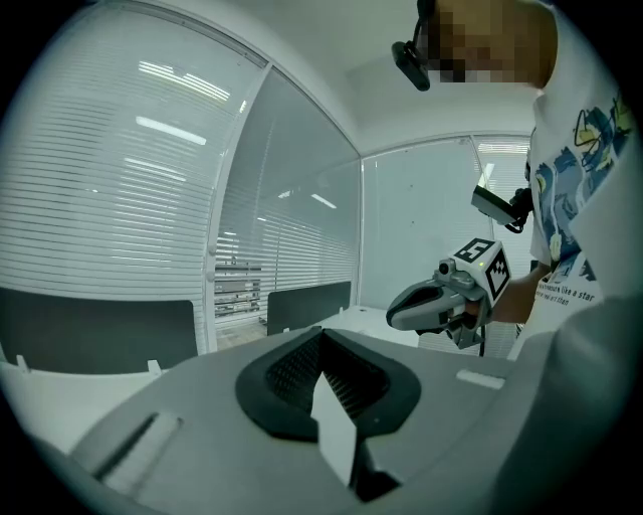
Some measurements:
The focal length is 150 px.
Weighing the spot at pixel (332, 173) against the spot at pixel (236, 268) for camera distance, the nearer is the spot at pixel (236, 268).
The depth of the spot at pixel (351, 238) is 134 cm.
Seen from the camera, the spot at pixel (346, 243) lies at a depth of 127 cm.
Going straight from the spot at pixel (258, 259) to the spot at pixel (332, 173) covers 89 cm.
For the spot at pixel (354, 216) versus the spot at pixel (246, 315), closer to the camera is the spot at pixel (246, 315).
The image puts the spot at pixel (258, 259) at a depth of 67 cm.
